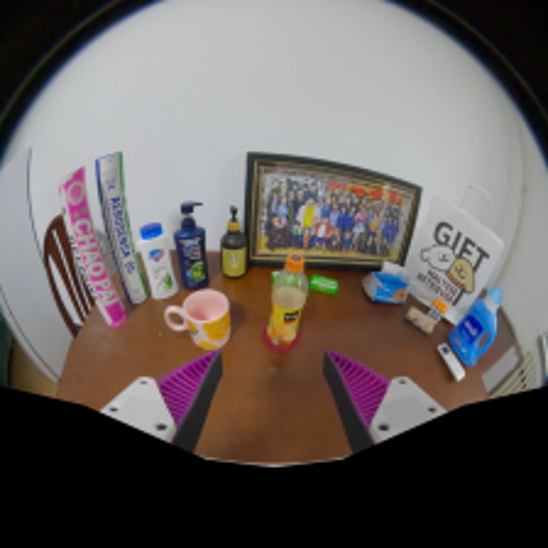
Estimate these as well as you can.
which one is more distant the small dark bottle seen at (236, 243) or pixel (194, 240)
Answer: The small dark bottle seen at (236, 243)
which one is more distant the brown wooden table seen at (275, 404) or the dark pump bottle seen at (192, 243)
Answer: The dark pump bottle
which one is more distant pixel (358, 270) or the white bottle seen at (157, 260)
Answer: Pixel (358, 270)
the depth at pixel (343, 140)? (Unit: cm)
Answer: 54.9 cm
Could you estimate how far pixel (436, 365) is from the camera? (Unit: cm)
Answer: 40.9 cm
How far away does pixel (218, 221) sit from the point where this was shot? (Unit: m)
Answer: 0.687 m
